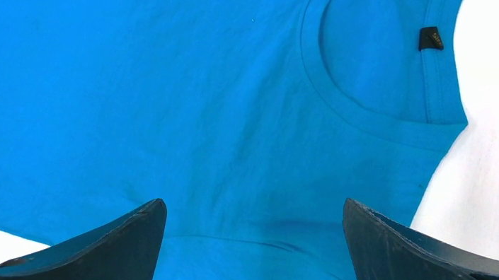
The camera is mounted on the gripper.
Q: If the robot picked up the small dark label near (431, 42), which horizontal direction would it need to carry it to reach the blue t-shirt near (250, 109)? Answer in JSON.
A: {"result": "left"}
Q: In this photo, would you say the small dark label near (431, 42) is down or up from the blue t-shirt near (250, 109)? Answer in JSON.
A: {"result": "up"}
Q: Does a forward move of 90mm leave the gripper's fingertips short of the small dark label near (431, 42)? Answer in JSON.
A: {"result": true}
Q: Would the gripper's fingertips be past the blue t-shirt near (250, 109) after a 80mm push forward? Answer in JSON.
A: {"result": false}
